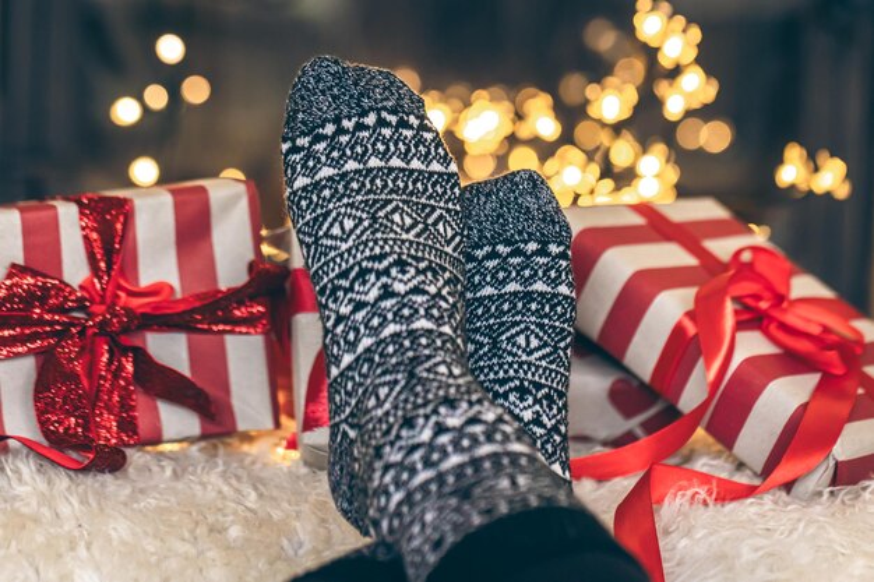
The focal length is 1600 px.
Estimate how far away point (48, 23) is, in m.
1.441
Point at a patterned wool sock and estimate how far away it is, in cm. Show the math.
Position in the image: (521, 303)
Edges: (507, 175), (554, 471)
Size in pixels = sqrt((554 - 507)^2 + (471 - 175)^2) = 300 px
Actual size: about 22.0 cm
Depth = focal length * actual size / size in pixels = 1600 * 22.0 / 300 = 117.3 cm
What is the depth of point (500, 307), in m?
1.171
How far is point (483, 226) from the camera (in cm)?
119.1
